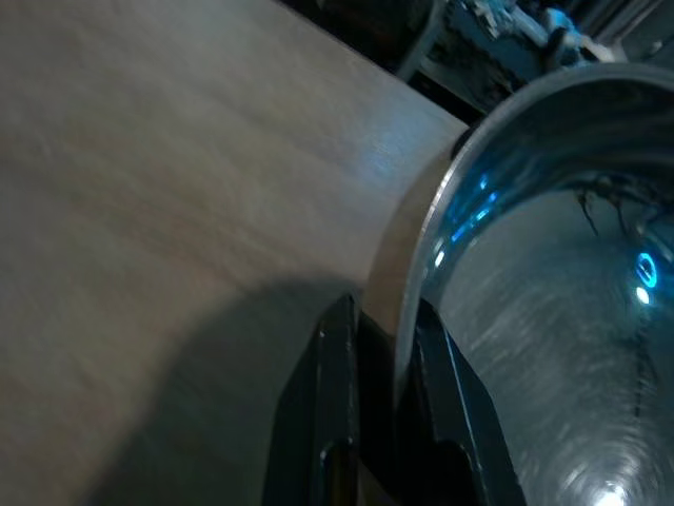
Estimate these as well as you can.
[request] Estimate the distance from the camera to the spot at column 408, row 372.
a: 7.3 cm
b: 3.9 cm
c: 13.8 cm
[reply] a
[request] distance the spot at column 548, row 359 and the spot at column 504, row 176
a: 6.2 cm
b: 11.6 cm
[reply] a
[request] What's the z-distance of the spot at column 504, row 176 from the camera?
a: 11.8 cm
b: 1.4 cm
c: 5.8 cm
d: 2.8 cm
[reply] a
[request] Is the spot at column 557, row 415 out past 7 cm from the camera?
a: No
b: Yes
[reply] b
